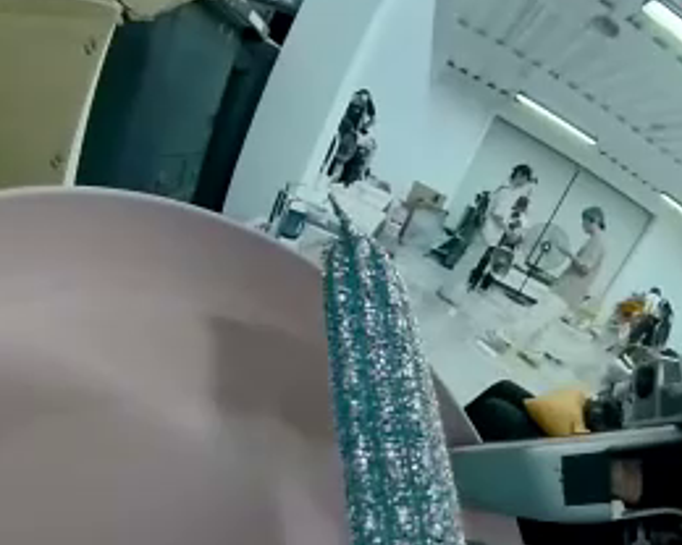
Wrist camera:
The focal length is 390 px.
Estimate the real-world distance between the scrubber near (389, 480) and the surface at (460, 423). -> 9.8 centimeters
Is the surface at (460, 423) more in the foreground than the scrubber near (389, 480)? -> no
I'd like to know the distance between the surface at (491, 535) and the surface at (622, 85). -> 434.7 centimeters
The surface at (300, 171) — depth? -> 141.2 centimeters
